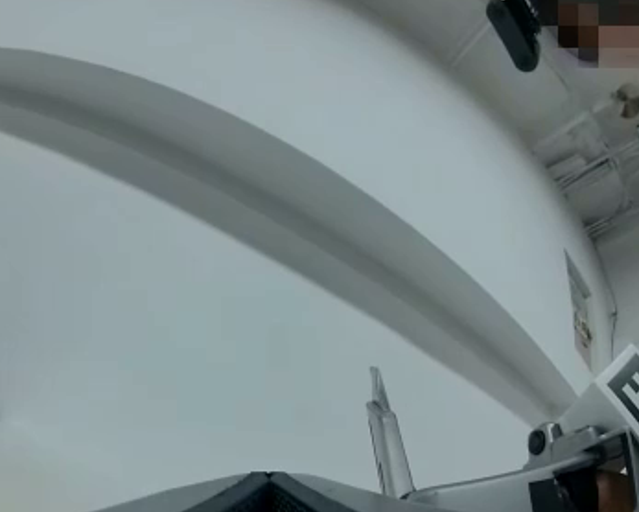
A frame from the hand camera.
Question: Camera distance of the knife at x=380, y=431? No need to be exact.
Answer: 138 mm

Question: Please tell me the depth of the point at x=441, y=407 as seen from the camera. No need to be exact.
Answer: 700 mm

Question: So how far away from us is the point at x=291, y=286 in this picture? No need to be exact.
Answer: 628 mm

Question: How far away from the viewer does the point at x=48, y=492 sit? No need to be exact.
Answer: 213 mm

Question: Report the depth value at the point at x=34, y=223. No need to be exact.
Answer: 415 mm

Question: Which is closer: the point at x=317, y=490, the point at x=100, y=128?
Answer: the point at x=317, y=490

